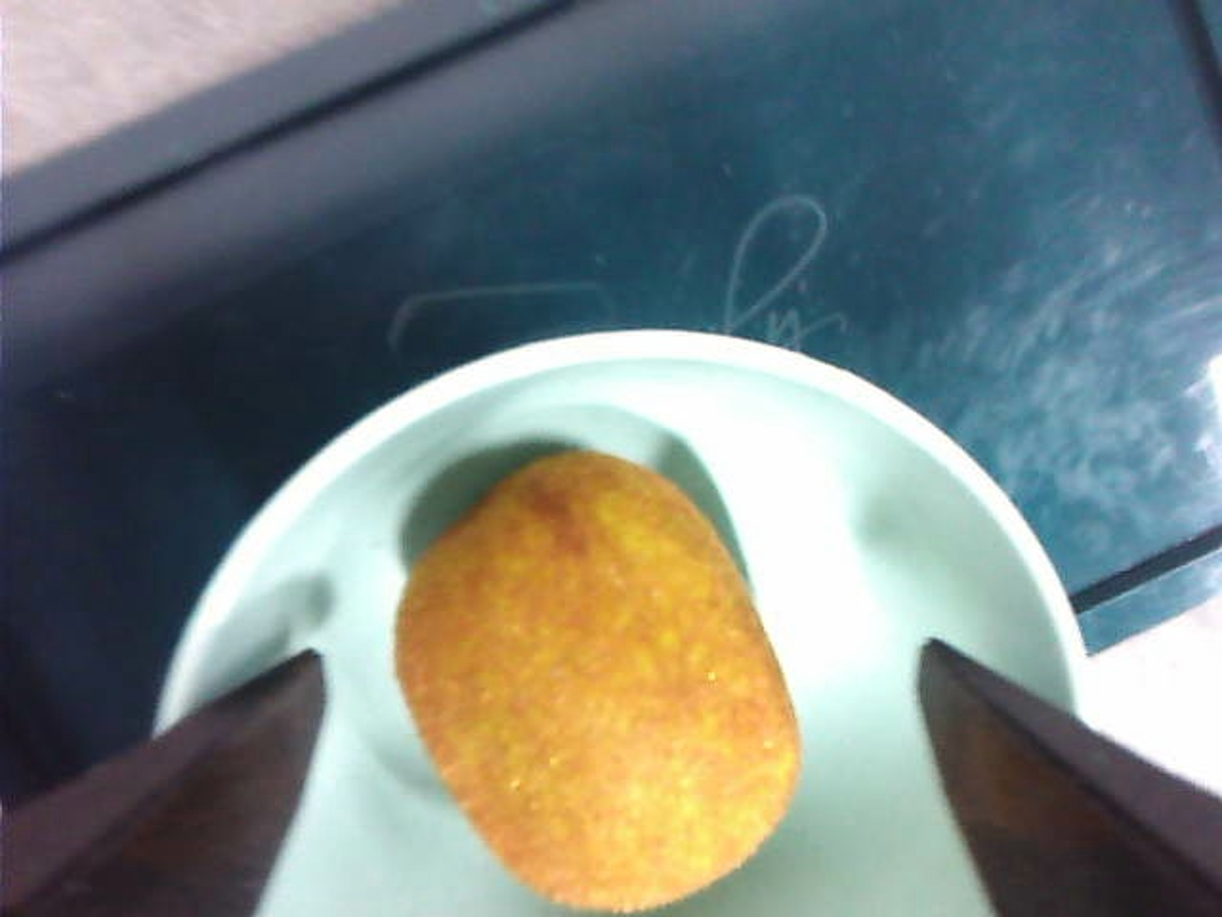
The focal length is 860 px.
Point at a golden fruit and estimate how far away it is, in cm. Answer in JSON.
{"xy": [594, 677], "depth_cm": 12.1}
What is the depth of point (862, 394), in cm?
11.2
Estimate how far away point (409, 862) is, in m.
0.16
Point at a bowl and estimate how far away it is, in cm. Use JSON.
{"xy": [898, 554], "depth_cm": 15.2}
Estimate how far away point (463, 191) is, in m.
0.16
